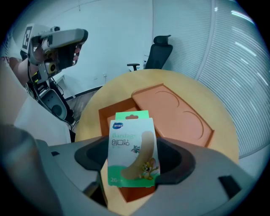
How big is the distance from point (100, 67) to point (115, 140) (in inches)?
72.48

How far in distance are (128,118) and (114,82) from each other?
1.247 ft

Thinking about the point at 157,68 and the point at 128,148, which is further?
the point at 157,68

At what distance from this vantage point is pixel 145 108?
178mm

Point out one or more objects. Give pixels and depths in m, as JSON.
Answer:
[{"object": "bandage package", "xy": [133, 147], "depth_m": 0.073}]

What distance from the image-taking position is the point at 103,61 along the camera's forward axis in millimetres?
1271

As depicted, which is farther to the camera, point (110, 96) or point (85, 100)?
point (85, 100)

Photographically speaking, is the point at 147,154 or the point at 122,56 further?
the point at 122,56

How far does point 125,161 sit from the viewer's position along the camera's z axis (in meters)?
0.07

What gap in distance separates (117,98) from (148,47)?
5.846ft

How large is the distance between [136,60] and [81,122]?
1.83 m

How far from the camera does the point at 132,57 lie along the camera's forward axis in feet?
4.58

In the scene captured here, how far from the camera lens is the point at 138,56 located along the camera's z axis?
4.620 ft

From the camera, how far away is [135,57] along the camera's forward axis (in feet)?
4.63

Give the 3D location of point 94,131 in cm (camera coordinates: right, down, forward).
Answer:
(-15.1, 9.2, 20.5)

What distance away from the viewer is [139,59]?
1.47 metres

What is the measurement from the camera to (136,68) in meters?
1.19

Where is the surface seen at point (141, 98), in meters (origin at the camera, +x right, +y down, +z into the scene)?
(0.023, -0.025, 0.203)
